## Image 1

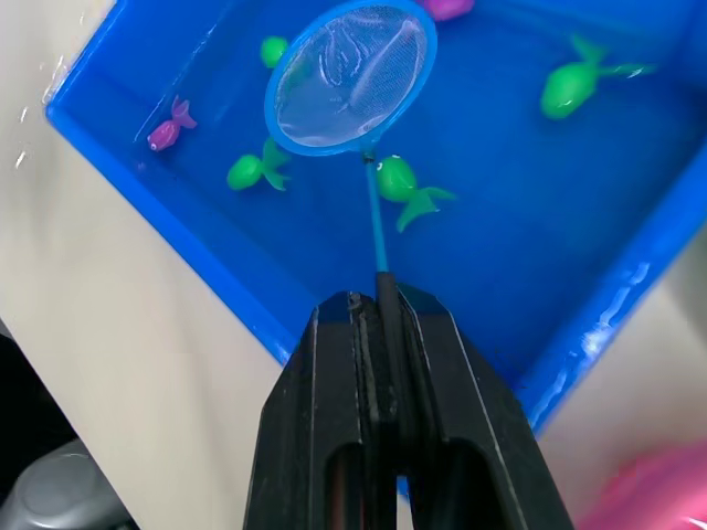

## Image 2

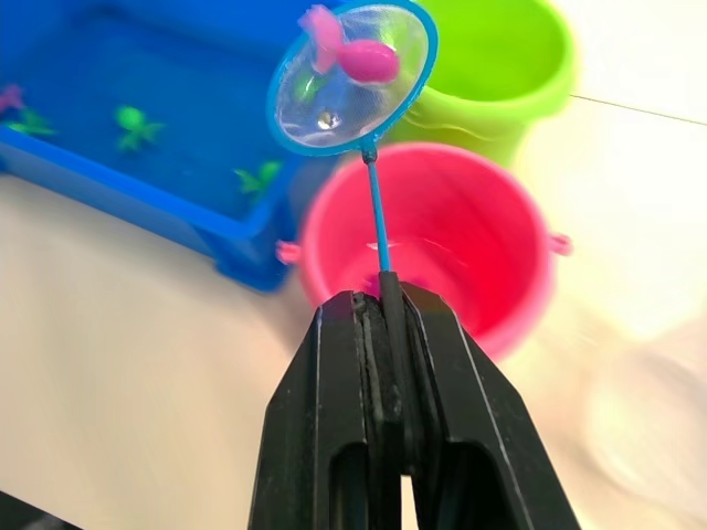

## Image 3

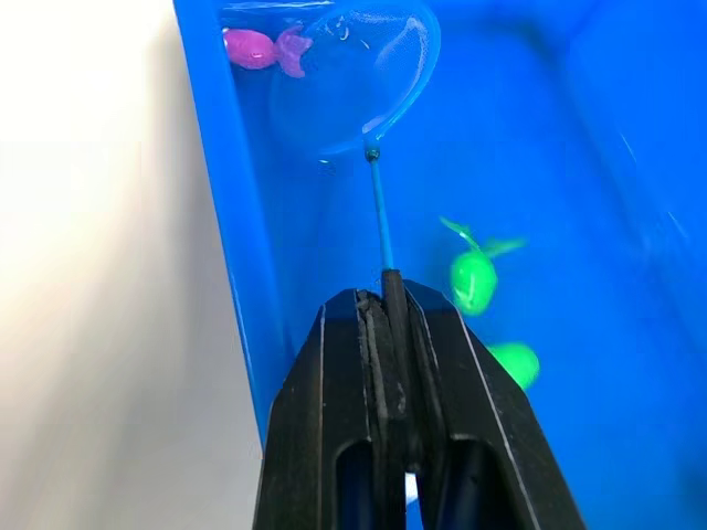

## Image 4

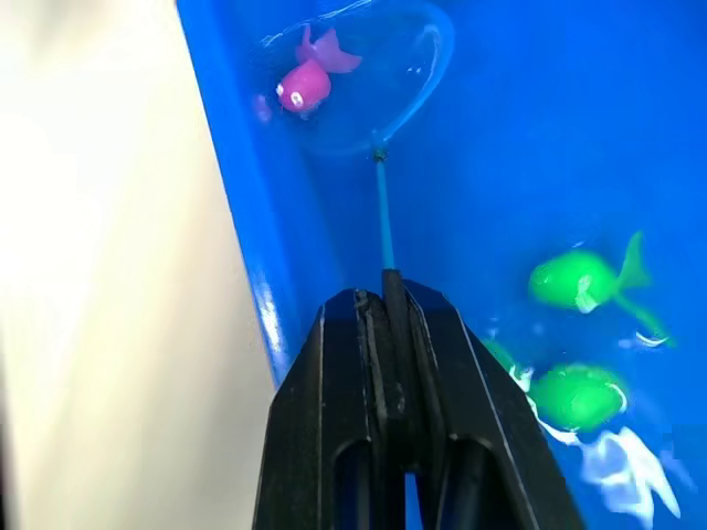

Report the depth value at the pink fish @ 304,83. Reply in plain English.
In this image, the depth of the pink fish @ 304,83 is roughly 151 mm.
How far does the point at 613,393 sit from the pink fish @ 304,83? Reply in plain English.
distance from the pink fish @ 304,83 to the point at 613,393 is roughly 142 mm
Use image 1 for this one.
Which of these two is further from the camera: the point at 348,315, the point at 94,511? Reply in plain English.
As for the point at 348,315 and the point at 94,511, the farther away is the point at 94,511.
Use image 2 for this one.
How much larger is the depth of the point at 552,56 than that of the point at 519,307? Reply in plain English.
The distance from the camera to the point at 552,56 exceeds that to the point at 519,307 by 61 mm.
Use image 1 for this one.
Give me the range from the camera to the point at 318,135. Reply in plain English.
The estimated depth of the point at 318,135 from the camera is 173 mm.
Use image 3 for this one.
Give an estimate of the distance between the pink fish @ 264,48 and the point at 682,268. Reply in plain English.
The 3D distance between the pink fish @ 264,48 and the point at 682,268 comes to 211 mm.
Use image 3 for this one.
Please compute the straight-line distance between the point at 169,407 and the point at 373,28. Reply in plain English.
From the point at 169,407 to the point at 373,28 it is 165 mm.
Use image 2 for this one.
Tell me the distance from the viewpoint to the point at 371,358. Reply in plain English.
The camera is separated from the point at 371,358 by 67 mm.
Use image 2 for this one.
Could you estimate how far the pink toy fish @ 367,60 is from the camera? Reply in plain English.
The distance between the camera and the pink toy fish @ 367,60 comes out to 167 mm.
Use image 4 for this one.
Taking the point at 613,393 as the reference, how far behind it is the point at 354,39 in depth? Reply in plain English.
The point at 354,39 is farther from the camera than the point at 613,393 by 40 mm.
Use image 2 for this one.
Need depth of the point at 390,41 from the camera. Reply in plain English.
The point at 390,41 lies at roughly 169 mm from the camera.
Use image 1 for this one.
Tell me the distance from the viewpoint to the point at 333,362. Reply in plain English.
The point at 333,362 sits 64 mm from the camera.
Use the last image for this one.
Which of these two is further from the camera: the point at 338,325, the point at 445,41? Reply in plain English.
Depth comparison of the point at 338,325 and the point at 445,41: the farther is the point at 445,41.
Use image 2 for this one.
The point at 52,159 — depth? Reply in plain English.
The point at 52,159 is at a depth of 240 mm.
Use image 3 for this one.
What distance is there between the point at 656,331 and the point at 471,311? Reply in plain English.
The real-world distance between the point at 656,331 and the point at 471,311 is approximately 97 mm.
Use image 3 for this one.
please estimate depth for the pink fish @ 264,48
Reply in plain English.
The camera is separated from the pink fish @ 264,48 by 184 mm.
